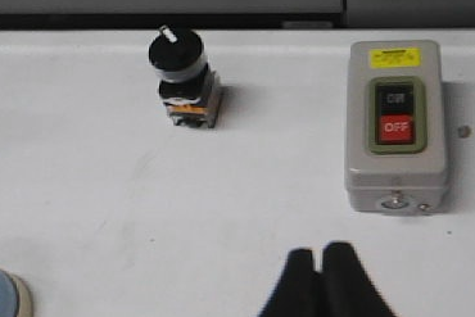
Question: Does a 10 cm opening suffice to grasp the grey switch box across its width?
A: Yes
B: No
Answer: A

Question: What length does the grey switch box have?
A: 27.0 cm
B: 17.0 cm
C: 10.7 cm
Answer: C

